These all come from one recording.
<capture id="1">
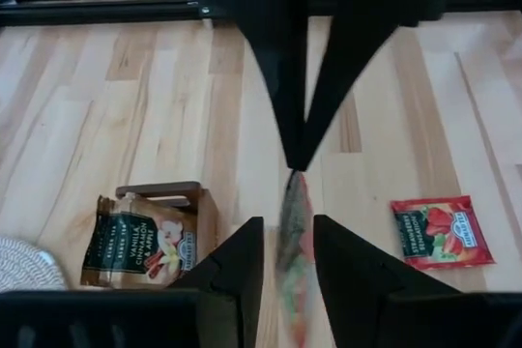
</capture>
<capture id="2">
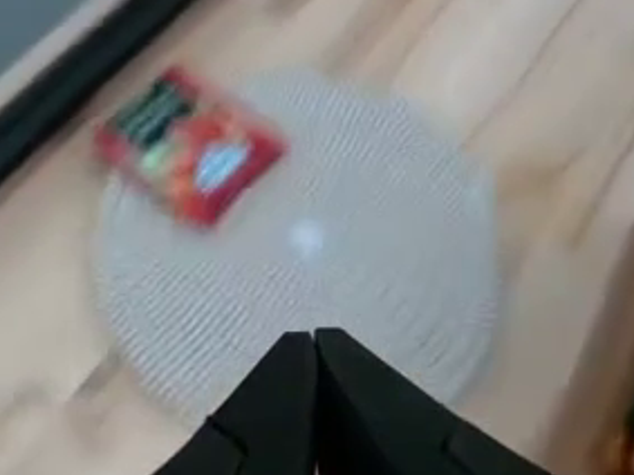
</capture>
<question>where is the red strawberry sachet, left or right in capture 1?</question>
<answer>right</answer>
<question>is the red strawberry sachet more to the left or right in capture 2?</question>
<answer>left</answer>
